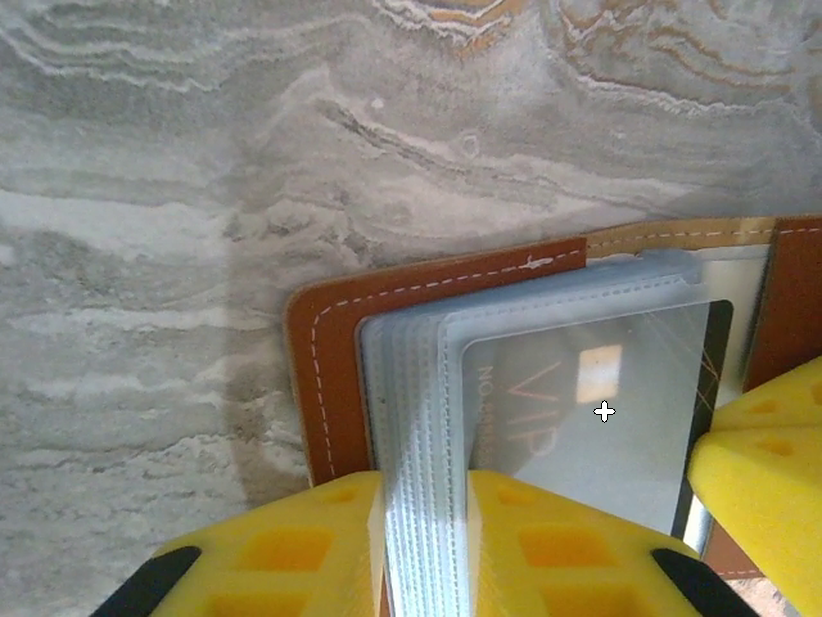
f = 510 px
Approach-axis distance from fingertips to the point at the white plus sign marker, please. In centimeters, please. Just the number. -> 1.0
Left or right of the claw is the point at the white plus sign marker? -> right
